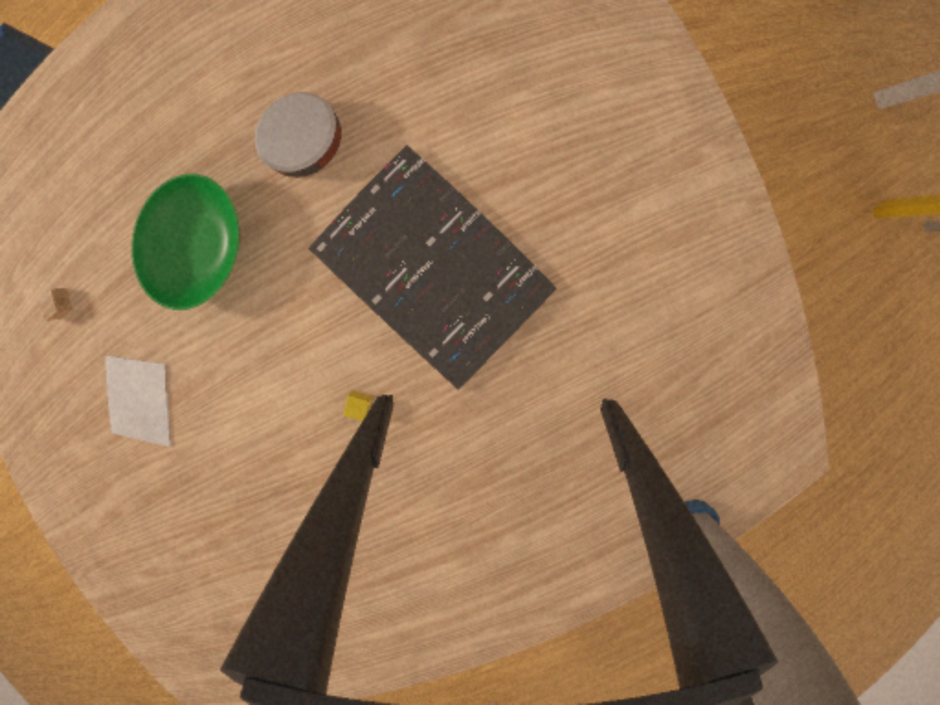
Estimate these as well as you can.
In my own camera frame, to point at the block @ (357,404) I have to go down.
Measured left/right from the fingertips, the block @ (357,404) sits 12.6 centimeters left.
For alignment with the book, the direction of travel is left.
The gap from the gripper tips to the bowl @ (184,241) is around 42.0 centimeters.
